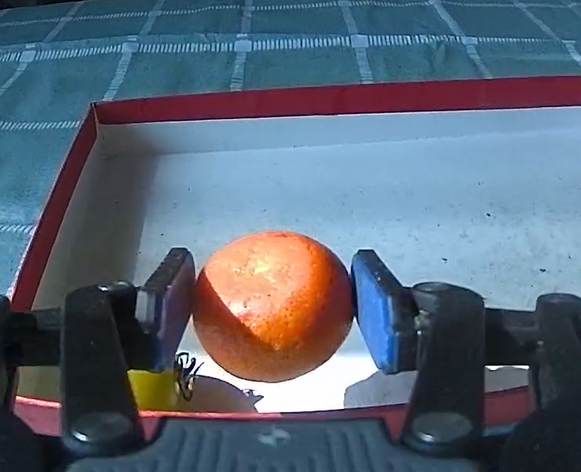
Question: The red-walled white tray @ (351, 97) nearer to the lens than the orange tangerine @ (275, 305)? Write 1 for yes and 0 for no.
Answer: 0

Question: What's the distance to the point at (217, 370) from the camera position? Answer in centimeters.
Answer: 20.8 cm.

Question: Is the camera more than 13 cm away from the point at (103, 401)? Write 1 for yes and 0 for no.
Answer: 0

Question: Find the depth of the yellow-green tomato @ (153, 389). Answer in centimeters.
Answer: 17.3 cm.

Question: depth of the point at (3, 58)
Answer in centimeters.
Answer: 42.0 cm.

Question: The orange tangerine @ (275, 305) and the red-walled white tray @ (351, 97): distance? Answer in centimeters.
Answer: 20.1 cm.

